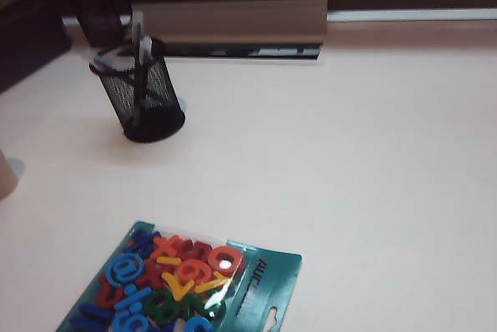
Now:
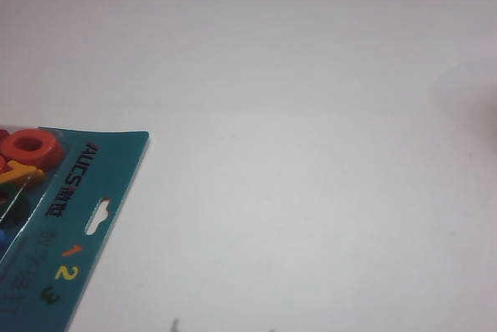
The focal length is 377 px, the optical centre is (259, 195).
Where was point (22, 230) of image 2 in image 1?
[221, 324]
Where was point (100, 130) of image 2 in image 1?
[267, 247]
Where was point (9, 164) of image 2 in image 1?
[214, 274]
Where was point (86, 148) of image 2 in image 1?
[259, 262]
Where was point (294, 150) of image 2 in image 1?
[414, 284]
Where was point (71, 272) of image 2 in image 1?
out of view
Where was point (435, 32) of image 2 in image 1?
out of view
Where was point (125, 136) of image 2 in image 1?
[285, 256]
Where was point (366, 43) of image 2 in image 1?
[482, 182]
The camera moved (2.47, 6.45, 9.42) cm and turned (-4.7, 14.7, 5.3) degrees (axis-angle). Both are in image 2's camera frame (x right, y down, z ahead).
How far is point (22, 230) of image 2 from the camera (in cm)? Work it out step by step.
Same point in image 1: (221, 324)
Lens distortion: small
Without the rotation = (221, 324) rotated by (4.7, -14.7, -5.3) degrees = (132, 304)
Parallax in x = 132 − 22 = 110 px
Pixels from centre = 132 − 259 = -127 px
Depth = (focal length × move right − pixels from centre × move ahead) ÷ parallax = (377 × 2.47 − (-127) × 9.42) ÷ 110 = (931.19 − (-1196.34)) ÷ 110 = 2127.53 ÷ 110 = 19.3 cm
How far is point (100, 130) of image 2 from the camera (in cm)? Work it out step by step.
Same point in image 1: (267, 247)
Lens distortion: small
Without the rotation = (267, 247) rotated by (4.7, -14.7, -5.3) degrees = (173, 220)
Parallax in y = 220 − 130 = 90 px
Pixels from centre = 220 − 195 = 25 px
Depth = (focal length × move down − pixels from centre × move ahead) ÷ parallax = (377 × 6.45 − 25 × 9.42) ÷ 90 = (2431.65 − 235.5) ÷ 90 = 2196.15 ÷ 90 = 24.4 cm
